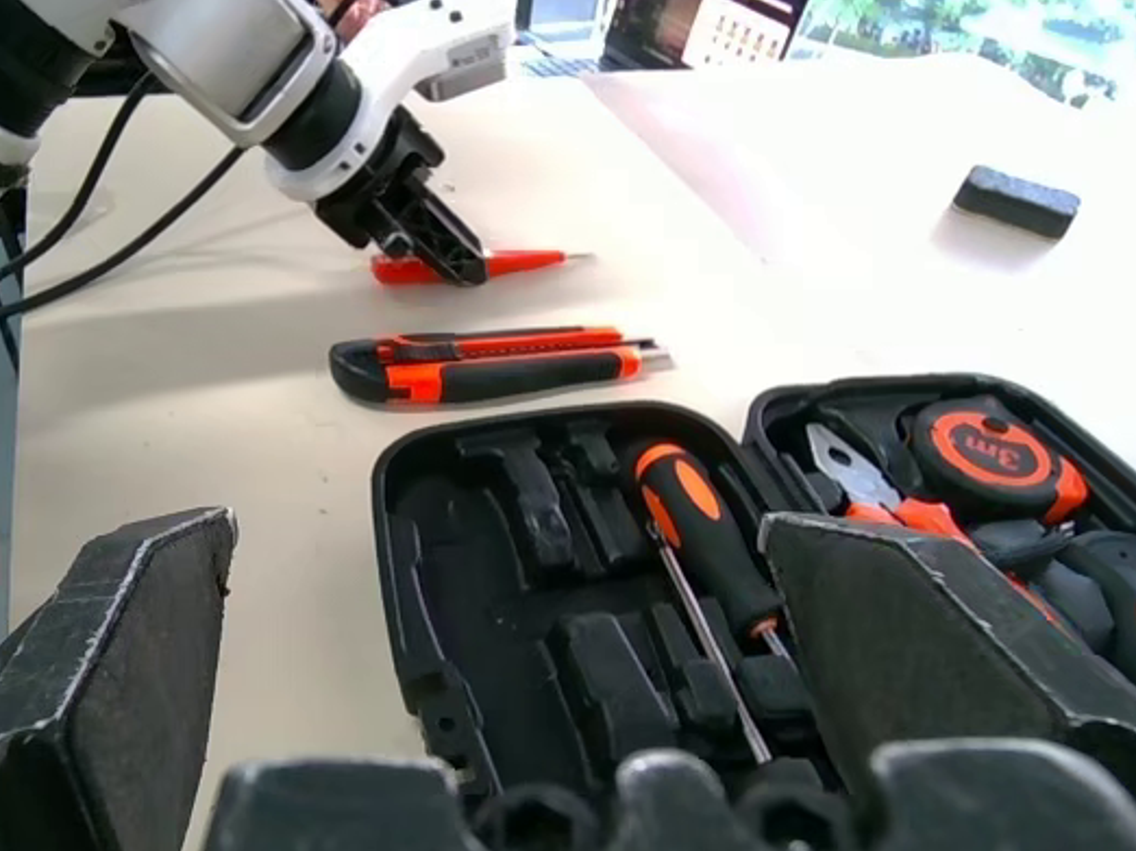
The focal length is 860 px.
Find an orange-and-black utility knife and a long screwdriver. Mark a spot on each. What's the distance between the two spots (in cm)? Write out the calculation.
Orange-and-black utility knife: pixel (490, 364), depth: about 37.2 cm
Long screwdriver: pixel (684, 503), depth: about 29.9 cm
Gap in the image plane: about 8.8 cm
Depth gap = 37.2 - 29.9 = 7.3 cm
Total distance = sqrt(gap in the image plane^2 + depth gap^2) = sqrt(8.8^2 + 7.3^2) = 11.4 cm
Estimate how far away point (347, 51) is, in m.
0.356
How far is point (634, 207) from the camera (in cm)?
51.2
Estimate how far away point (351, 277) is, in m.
0.440
